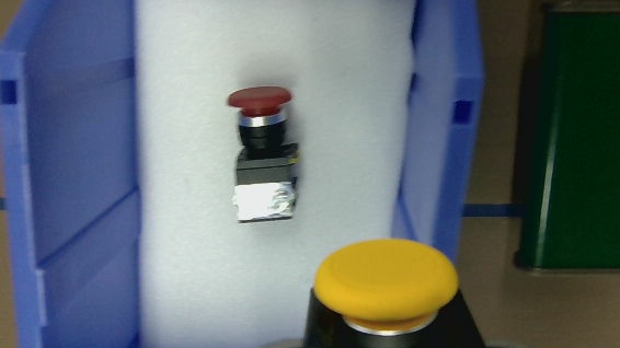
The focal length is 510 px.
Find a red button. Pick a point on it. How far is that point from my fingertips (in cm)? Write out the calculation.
Where the fingertips would meet: at (392, 316), depth ≈ 16.0 cm
Red button: at (256, 102), depth ≈ 28.4 cm
Ahead = object depth - fingertip depth = 28.4 - 16.0 = 12.4 cm
Right of the fingertips ≈ -6.6 cm
Down from the fingertips ≈ -7.6 cm
Distance = sqrt(ahead^2 + right^2 + down^2) = sqrt(12.4^2 + (-6.6)^2 + (-7.6)^2) = 16.0 cm
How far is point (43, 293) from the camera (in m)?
0.231
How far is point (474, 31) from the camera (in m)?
0.224
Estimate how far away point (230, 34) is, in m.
0.310
